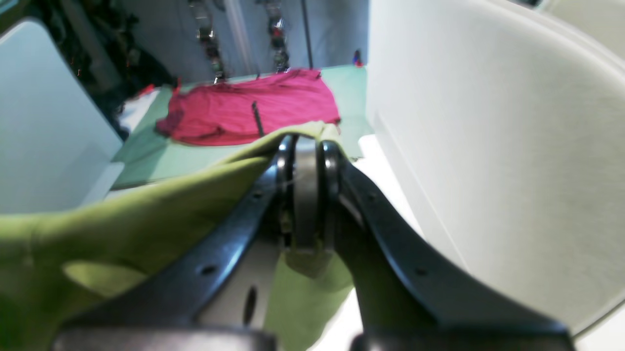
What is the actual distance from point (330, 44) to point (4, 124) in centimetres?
119.8

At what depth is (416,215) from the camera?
630mm

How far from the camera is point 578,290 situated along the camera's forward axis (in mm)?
290

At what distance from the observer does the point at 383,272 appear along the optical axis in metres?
0.06

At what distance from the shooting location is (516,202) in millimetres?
355

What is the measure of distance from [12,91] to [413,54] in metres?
0.93

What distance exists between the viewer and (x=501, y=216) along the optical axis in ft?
1.25

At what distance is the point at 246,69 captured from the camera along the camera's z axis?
1332 millimetres

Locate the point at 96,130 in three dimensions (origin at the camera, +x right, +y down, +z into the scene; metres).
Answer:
(-0.695, -0.146, 0.852)

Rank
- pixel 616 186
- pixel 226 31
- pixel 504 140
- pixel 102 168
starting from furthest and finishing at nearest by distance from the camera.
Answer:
pixel 226 31, pixel 102 168, pixel 504 140, pixel 616 186

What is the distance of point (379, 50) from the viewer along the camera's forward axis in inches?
28.53

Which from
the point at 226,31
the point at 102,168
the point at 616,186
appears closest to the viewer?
the point at 616,186

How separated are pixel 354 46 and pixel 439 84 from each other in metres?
0.98

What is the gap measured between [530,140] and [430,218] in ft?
0.93

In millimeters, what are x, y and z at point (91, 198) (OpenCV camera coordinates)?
(-646, 65, 773)

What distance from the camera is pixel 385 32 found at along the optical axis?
2.216 ft

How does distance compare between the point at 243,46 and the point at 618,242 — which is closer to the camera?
the point at 618,242

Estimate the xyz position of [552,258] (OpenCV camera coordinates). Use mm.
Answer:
(285, 98, 316)

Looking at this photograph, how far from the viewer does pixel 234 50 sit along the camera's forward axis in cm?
127.2

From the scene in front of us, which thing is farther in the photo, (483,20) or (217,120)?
(217,120)

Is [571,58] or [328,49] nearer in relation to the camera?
[571,58]

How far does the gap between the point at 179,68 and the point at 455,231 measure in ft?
4.76

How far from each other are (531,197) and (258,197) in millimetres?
382
